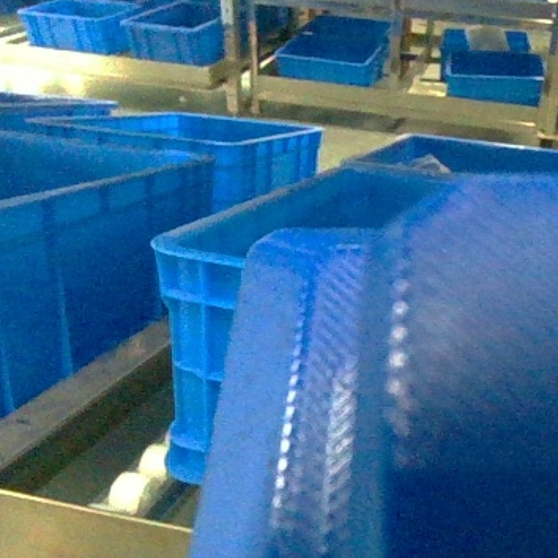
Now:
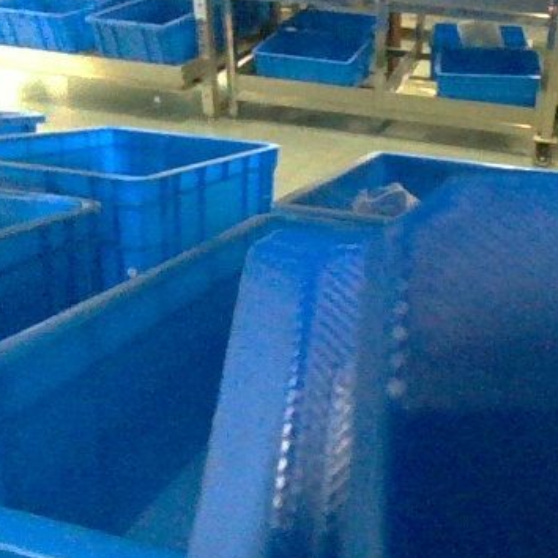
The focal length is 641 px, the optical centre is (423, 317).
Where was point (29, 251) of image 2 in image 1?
[172, 186]
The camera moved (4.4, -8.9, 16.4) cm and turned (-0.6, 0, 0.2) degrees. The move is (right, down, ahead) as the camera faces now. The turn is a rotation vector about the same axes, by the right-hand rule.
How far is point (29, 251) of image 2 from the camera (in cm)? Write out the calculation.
Match in image 1: (172, 186)
Lens distortion: small
Corrected for the turn = (172, 186) rotated by (0.6, 0, -0.2) degrees = (171, 180)
Parallax in x = 171 - 29 = 142 px
Pixels from centre = 171 - 423 = -252 px
Depth = (focal length × move right - pixels from centre × move ahead) / parallax = (641 × 4.4 - (-252) × 16.4) / 142 = (2820.4 - (-4132.8)) / 142 = 6953.2 / 142 = 49.0 cm
